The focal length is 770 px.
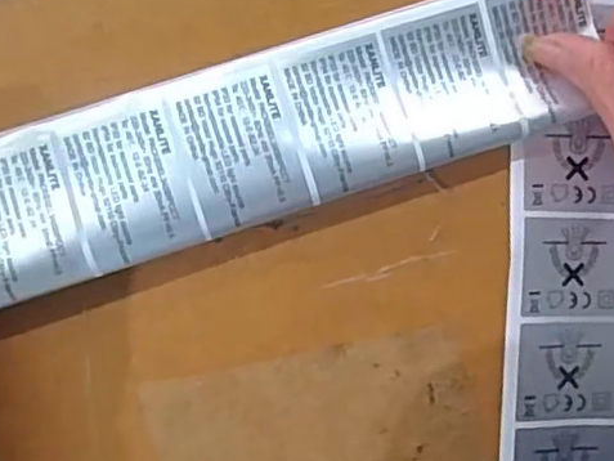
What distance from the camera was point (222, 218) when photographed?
0.933ft

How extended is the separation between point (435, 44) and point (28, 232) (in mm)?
167

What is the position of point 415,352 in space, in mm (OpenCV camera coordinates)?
(44, 48, 307)

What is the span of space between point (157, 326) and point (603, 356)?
180mm

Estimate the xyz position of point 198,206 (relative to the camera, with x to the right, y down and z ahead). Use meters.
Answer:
(-0.039, -0.009, 0.284)

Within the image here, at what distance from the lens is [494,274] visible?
30.2cm

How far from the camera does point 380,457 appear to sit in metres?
0.311

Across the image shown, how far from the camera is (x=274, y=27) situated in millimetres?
294

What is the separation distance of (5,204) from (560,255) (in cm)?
21.3

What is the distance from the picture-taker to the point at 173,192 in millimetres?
284

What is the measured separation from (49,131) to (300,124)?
9.2 cm

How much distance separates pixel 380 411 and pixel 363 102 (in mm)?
122

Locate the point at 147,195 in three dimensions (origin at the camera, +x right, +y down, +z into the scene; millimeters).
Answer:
(-58, -13, 284)

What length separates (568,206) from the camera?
0.304m

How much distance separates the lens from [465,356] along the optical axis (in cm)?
30.7

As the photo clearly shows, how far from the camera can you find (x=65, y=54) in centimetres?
28.8

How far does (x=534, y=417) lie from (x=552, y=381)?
0.053 feet

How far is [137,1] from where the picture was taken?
28.7 cm
